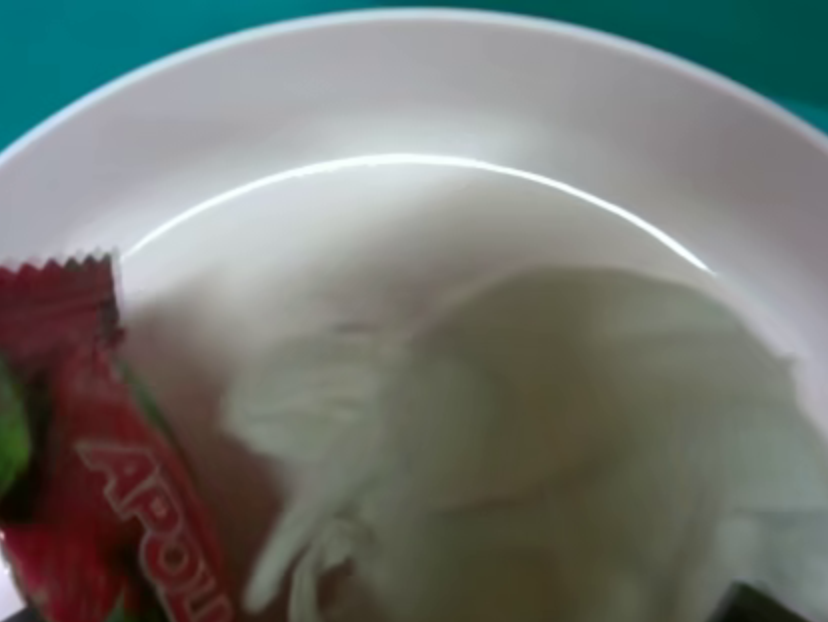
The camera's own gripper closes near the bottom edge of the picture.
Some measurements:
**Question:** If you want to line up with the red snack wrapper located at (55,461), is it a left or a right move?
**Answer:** Confirmed: left.

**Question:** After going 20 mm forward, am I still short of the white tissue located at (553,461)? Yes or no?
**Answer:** No.

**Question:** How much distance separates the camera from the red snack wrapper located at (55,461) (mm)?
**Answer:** It's 71 mm away.

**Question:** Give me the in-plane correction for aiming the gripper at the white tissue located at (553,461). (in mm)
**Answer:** Slide 22 mm right and 18 mm up.

